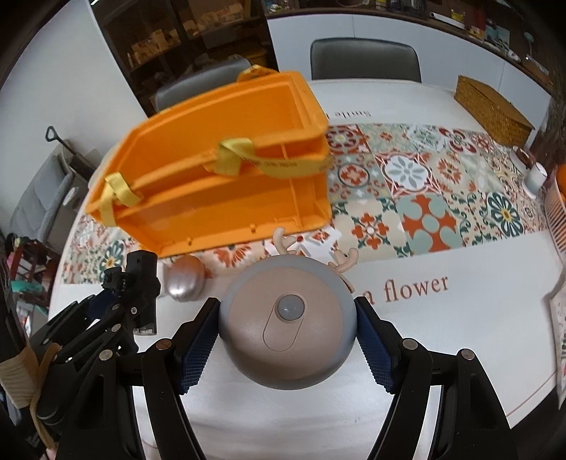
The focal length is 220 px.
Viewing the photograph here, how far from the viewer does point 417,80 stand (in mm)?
478

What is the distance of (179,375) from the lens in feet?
0.209

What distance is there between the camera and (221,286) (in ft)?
0.873

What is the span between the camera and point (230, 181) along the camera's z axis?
18.5 centimetres

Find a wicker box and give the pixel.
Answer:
(492, 106)

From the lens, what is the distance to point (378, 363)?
7.5cm

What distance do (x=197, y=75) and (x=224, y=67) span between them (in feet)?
0.326

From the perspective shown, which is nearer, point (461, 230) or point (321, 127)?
point (321, 127)

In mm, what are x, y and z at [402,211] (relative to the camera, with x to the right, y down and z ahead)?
(161, -45, 271)

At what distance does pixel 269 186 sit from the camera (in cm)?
21.8

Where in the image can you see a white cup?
[534, 177]

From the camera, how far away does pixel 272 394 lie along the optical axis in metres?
0.195

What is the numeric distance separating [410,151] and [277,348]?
392 millimetres

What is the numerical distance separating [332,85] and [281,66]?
0.524m

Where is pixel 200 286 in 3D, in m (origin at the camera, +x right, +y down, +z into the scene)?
(-0.108, 0.053, 0.257)

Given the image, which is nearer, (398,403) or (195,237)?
(398,403)

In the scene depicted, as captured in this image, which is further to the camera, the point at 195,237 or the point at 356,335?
the point at 195,237

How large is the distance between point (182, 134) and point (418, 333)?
43.6 cm

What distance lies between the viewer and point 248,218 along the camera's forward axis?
26.4 centimetres
